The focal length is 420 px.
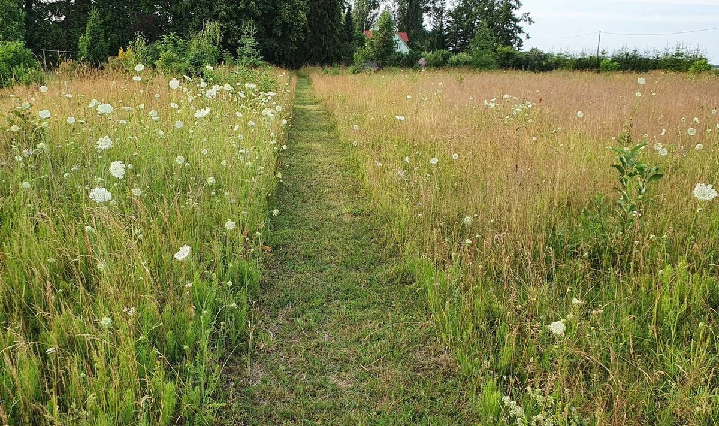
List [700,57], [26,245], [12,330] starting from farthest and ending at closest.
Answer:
[700,57] → [26,245] → [12,330]

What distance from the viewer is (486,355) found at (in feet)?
7.88

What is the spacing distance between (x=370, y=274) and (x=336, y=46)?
34.9m

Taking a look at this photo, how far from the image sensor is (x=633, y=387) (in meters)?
1.99

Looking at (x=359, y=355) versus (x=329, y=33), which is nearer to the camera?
(x=359, y=355)

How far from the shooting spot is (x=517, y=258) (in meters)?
3.16

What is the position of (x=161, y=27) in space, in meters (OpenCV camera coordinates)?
(-14.52, -13.62, 30.52)

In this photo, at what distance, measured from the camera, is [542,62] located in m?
27.9

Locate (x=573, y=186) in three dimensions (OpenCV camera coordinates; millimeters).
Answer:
(1967, -248, 3822)

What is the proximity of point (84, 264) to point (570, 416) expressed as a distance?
2.82m

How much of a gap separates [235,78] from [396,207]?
7328 mm

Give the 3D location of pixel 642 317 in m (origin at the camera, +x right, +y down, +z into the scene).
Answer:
(1.64, 0.61, 2.42)

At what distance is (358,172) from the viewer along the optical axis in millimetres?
6047

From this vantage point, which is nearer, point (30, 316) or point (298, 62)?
point (30, 316)

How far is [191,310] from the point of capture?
95.1 inches

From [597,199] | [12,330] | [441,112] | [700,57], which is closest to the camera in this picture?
[12,330]

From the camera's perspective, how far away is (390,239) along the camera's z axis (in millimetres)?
4016

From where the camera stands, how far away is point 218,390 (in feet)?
7.22

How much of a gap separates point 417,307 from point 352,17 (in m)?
49.3

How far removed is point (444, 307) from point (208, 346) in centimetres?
153

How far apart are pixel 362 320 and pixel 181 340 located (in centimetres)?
116

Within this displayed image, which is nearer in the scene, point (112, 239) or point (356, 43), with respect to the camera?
point (112, 239)

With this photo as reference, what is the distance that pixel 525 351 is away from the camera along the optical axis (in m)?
2.30
